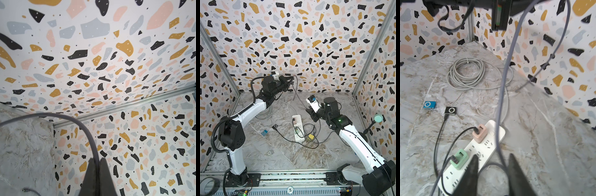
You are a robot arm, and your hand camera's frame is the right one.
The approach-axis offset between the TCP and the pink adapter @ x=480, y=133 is 180 millimeters.
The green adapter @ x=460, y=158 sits 225 millimeters from the gripper's fingertips.
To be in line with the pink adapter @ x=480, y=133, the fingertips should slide 39 millimeters to the left.
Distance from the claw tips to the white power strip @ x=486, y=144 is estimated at 271 millimeters.
